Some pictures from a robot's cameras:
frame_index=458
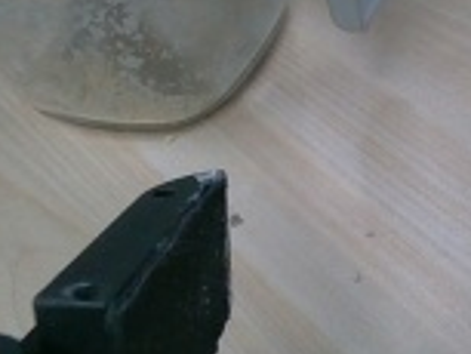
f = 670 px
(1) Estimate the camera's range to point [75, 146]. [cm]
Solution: 19.4 cm
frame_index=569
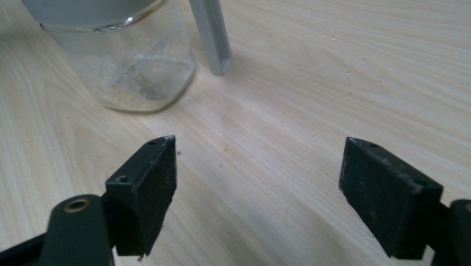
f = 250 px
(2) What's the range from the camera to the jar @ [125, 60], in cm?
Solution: 14.6 cm
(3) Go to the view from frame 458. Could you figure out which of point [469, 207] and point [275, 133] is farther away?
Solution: Point [275, 133]
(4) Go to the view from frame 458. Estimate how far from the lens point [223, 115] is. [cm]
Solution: 18.7 cm
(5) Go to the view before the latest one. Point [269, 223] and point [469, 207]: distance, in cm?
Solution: 4.6 cm
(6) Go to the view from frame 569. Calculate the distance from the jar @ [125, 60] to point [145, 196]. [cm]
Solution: 10.8 cm
